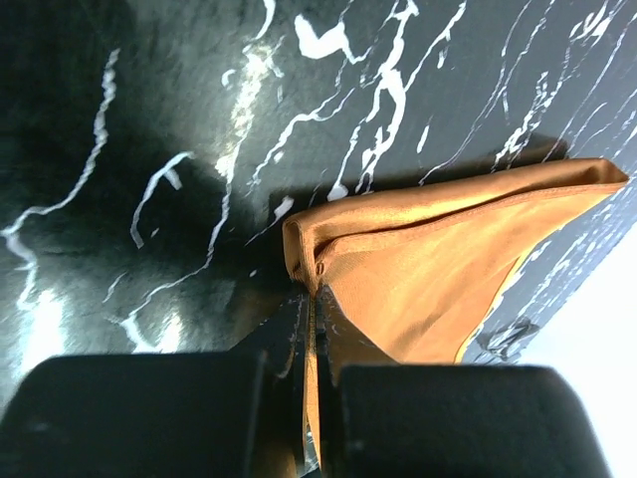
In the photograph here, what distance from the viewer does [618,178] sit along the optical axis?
9.12 inches

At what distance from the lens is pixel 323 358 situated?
0.263ft

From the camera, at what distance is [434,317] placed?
25.4cm

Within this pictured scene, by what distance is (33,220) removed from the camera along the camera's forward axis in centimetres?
7.9

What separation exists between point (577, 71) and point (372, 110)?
0.425 feet

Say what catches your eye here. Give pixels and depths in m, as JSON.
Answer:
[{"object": "napkin", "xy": [419, 269], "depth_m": 0.193}]

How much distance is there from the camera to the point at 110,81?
0.07 m

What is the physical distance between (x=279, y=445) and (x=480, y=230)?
0.588 ft

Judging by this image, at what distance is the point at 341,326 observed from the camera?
0.327 feet

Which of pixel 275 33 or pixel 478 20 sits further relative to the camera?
pixel 478 20

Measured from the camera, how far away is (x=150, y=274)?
10.5 cm

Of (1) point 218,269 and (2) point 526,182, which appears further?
(2) point 526,182

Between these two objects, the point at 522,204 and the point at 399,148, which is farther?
the point at 522,204

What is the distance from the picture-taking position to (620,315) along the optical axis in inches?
25.20

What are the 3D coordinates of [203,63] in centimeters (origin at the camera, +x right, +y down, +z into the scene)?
(-2.4, -3.7, 8.0)

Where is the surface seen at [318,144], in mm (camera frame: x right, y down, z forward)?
(-1, -28, 113)

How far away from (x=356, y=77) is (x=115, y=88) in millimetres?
61

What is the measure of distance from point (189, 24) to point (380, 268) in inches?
4.71
